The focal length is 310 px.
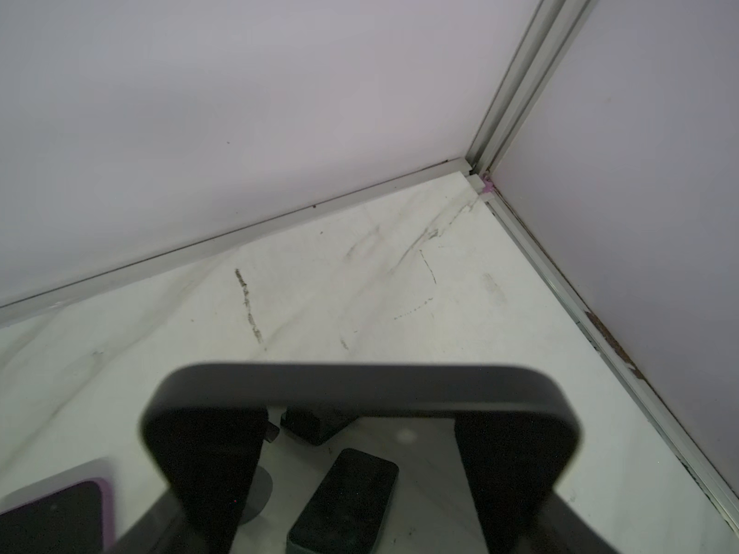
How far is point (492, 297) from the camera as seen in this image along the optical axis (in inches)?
12.24

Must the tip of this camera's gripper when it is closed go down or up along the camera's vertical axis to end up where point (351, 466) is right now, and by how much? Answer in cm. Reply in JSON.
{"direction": "down", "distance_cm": 3.7}

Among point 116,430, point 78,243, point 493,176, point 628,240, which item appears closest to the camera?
point 116,430

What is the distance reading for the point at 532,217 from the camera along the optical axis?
405 millimetres

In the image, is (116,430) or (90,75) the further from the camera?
(116,430)

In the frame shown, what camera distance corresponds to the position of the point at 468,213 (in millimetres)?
351

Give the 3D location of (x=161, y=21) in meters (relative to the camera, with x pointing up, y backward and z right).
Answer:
(0.133, -0.164, -0.116)

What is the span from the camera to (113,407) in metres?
0.22

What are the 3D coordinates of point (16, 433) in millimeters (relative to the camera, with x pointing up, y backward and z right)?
(-103, -209, -247)

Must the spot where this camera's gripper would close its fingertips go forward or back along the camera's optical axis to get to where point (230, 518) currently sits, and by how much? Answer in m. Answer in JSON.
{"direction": "back", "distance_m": 0.020}

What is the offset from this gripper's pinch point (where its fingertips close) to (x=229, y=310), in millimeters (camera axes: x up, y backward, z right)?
(21, -171, -117)

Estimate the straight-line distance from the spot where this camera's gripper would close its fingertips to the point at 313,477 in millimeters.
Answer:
156

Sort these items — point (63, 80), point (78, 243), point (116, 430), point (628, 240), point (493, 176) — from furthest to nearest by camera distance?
point (493, 176)
point (628, 240)
point (78, 243)
point (116, 430)
point (63, 80)

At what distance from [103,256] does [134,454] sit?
162 millimetres

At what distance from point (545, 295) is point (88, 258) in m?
0.43

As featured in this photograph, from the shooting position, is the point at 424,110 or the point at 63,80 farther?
the point at 424,110

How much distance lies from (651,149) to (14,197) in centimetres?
48.7

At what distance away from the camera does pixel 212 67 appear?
194 mm

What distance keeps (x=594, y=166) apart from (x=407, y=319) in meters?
0.24

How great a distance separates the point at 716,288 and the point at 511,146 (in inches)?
9.02

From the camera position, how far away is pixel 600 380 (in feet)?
0.95

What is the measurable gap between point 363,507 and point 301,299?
6.18 inches

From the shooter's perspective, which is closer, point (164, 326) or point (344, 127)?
point (164, 326)

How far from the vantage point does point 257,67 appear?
20.8cm

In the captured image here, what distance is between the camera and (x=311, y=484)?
0.22 m

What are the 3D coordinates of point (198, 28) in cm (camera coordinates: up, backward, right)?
(13.7, -17.4, -10.1)

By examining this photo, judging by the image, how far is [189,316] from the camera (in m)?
0.26
